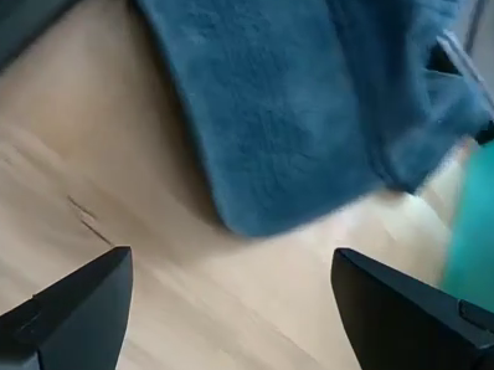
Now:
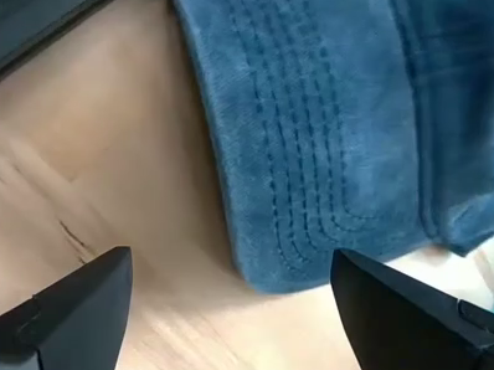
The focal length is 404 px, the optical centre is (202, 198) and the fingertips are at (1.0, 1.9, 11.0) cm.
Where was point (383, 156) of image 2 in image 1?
[326, 105]
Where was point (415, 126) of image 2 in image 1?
[348, 74]
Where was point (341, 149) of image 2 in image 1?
[290, 101]
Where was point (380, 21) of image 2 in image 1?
out of view
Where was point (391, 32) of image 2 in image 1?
[320, 5]
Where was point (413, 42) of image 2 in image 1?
[338, 8]
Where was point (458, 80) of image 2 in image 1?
[376, 34]
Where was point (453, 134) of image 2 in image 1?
[380, 80]
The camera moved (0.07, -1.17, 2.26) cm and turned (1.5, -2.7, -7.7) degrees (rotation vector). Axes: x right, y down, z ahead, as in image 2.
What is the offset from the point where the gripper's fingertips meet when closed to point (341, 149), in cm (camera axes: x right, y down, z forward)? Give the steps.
Same point in image 1: (290, 101)
Lens distortion: small
Without the rotation = (290, 101) rotated by (-1.5, 2.7, 7.7) degrees = (321, 125)
Parallax in y = 125 - 149 = -24 px
Pixels from centre = 125 - 198 = -73 px
Depth = (focal length * move down - pixels from centre * move ahead) / parallax = (404 * (-1.17) - (-73) * 2.26) / (-24) = (-472.68 - (-164.98)) / (-24) = -307.7 / (-24) = 12.8 cm
Right of the camera = (x - centre x) * depth / focal length = (341 - 202) * 12.8 / 404 = 4.4 cm
Down from the camera = (y - centre y) * depth / focal length = (149 - 198) * 12.8 / 404 = -1.6 cm
From the fingertips = (right, down, depth) - fingertips = (4.4, -1.6, 12.8) - (1.0, 1.9, 11.0) = (3.4, -3.5, 1.8) cm
Between the fingers? no
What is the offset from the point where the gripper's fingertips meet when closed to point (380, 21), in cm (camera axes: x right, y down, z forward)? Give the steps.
Same point in image 1: out of view, so can't triangulate
Estimated depth: about 13.5 cm
Right of the camera = (x - centre x) * depth / focal length = (380 - 202) * 13.5 / 404 = 5.9 cm
Down from the camera = (y - centre y) * depth / focal length = (21 - 198) * 13.5 / 404 = -5.9 cm
From the fingertips = (right, down, depth) - fingertips = (5.9, -5.9, 13.5) - (1.0, 1.9, 11.0) = (4.9, -7.8, 2.5) cm
Between the fingers? no
